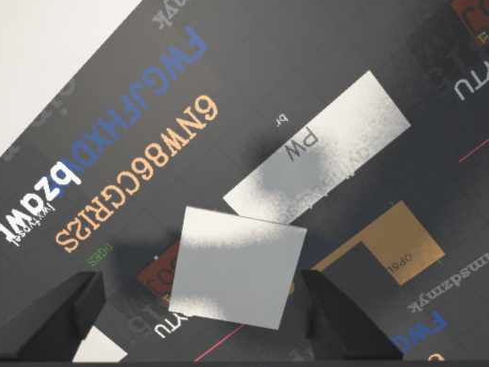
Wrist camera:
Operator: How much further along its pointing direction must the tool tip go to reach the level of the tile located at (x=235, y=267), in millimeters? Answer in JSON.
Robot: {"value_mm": 86}
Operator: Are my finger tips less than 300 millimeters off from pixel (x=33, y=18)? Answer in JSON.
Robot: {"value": true}
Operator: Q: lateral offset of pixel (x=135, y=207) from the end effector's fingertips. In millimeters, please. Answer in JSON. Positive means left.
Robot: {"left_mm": 44}
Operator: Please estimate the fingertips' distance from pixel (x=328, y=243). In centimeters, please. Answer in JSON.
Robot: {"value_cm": 11.5}
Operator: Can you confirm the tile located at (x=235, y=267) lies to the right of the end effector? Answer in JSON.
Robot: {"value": true}
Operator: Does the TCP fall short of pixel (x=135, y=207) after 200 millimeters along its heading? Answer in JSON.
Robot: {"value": false}
